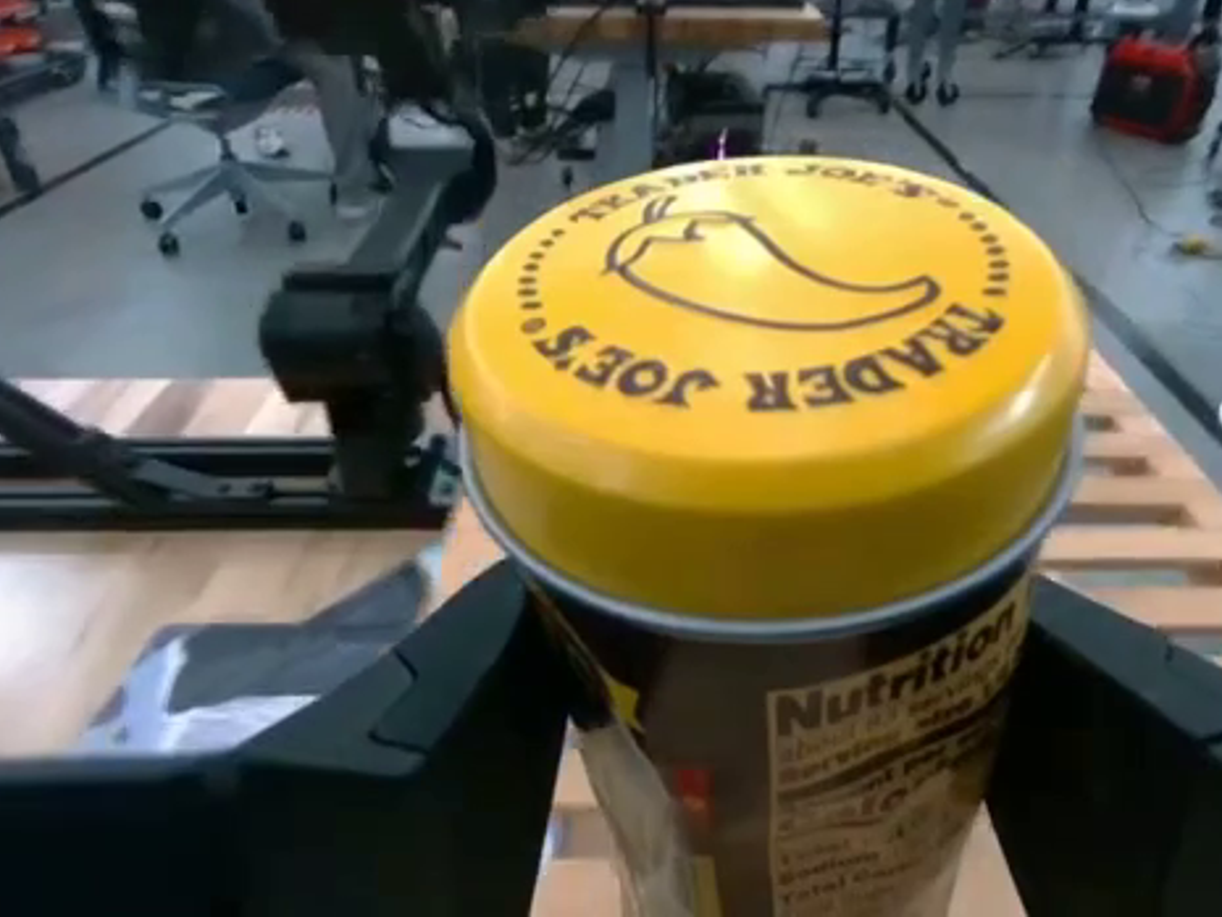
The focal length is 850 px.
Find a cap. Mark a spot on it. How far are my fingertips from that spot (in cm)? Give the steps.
Where the fingertips would meet: pixel (751, 586), depth ≈ 10.9 cm
Cap: pixel (768, 340), depth ≈ 5.7 cm
Ahead = object depth - fingertip depth = 5.7 - 10.9 = -5.2 cm
Right of the fingertips ≈ -0.4 cm
Down from the fingertips ≈ -2.5 cm
Total distance = √(ahead² + right² + down²) = √((-5.2)² + (-0.4)² + (-2.5)²) = 5.8 cm
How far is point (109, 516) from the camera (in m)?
0.517
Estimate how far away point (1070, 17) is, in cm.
502.8
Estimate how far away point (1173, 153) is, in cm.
398.4
